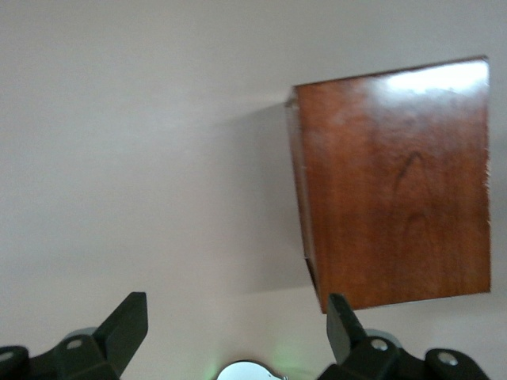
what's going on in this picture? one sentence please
a glossy reddish-brown wooden block sits on a plain pale surface, with two black gripper fingers and part of a round white object at the bottom edge.

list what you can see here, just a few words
wooden block, black gripper fingers, round white object, pale surface

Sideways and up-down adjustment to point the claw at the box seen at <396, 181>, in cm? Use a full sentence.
Along its own axes, the gripper should go toward the box seen at <396, 181> by 20.9 centimeters right and 5.5 centimeters up.

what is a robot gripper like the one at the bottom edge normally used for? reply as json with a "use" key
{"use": "grasping and holding objects"}

